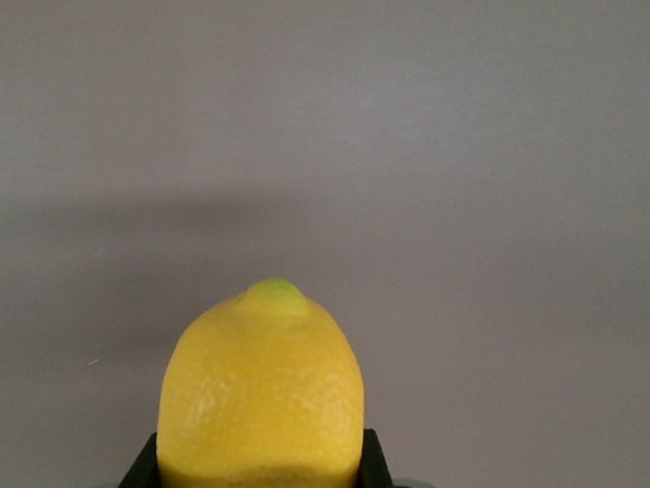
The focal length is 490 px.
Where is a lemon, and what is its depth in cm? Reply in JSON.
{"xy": [262, 408], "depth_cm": 12.9}
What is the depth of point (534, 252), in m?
0.402
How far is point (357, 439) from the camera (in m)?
0.144
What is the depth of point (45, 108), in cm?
37.8
